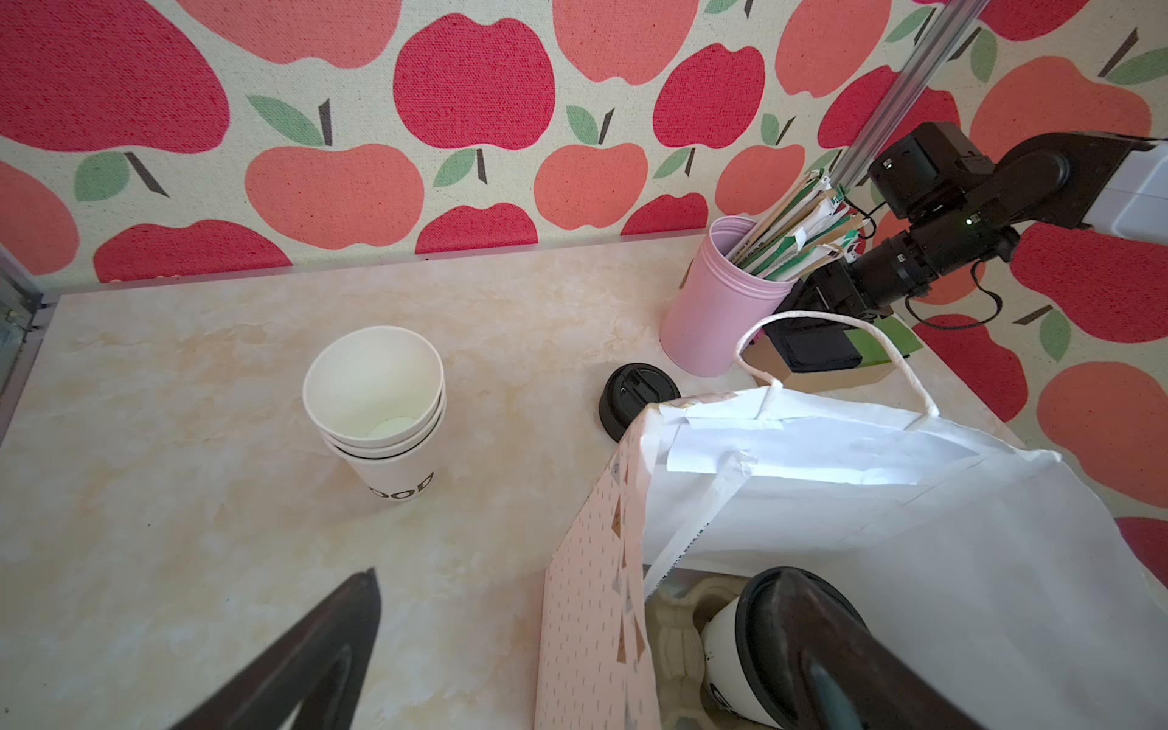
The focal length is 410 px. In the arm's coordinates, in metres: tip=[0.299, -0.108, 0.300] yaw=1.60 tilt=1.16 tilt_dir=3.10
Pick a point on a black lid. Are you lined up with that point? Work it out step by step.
Black lid: at (639, 386)
Where the gripper would land, going straight down: (508, 681)
Error right in the picture ≈ 0.118 m
Error up in the picture ≈ 0.241 m
Picture right, in the arm's axes = (cos(yaw), sin(yaw)) = (cos(1.60), sin(1.60)) = (-0.029, 1.000)
Picture up, in the arm's axes = (-sin(yaw), cos(yaw)) = (-1.000, -0.029)
Move = error right · picture right + error up · picture up = 0.118 · (-0.029, 1.000) + 0.241 · (-1.000, -0.029) = (-0.244, 0.111) m
Target = tip + move = (0.299, -0.108) + (-0.244, 0.111) = (0.055, 0.003) m
Length of the move = √((-0.244)² + 0.111²) = 0.268 m
Lined up (within 0.02 m)? 0.268 ≥ 0.02, so no
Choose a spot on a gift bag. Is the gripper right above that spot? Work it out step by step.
Gift bag: at (975, 553)
Where the gripper would land, going straight down: (508, 681)
Error right in the picture ≈ 0.238 m
Error up in the picture ≈ 0.041 m
Picture right, in the arm's axes = (cos(yaw), sin(yaw)) = (cos(1.60), sin(1.60)) = (-0.029, 1.000)
Picture up, in the arm's axes = (-sin(yaw), cos(yaw)) = (-1.000, -0.029)
Move = error right · picture right + error up · picture up = 0.238 · (-0.029, 1.000) + 0.041 · (-1.000, -0.029) = (-0.048, 0.237) m
Target = tip + move = (0.299, -0.108) + (-0.048, 0.237) = (0.251, 0.129) m
Length of the move = √((-0.048)² + 0.237²) = 0.242 m
Lined up (within 0.02 m)? 0.242 ≥ 0.02, so no
